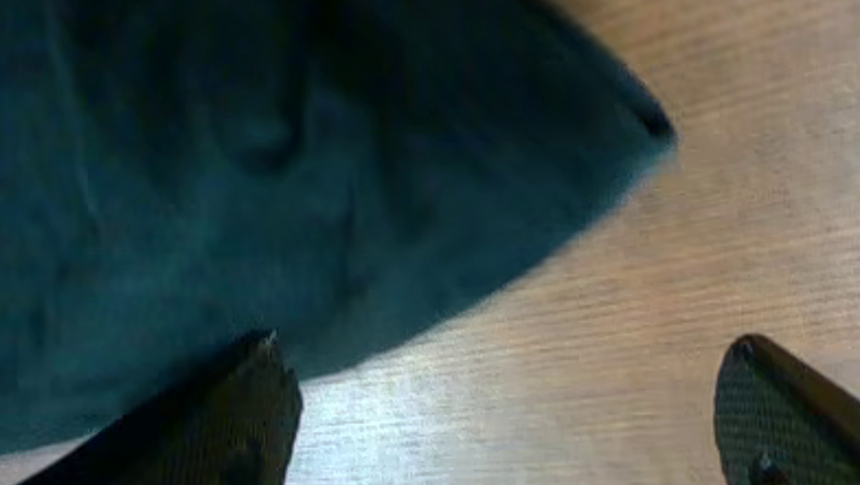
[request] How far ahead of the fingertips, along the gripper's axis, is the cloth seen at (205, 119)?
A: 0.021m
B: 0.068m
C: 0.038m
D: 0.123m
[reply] B
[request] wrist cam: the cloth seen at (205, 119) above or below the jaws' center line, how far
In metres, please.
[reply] Up 0.020m
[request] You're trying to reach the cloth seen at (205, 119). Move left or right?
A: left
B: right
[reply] A
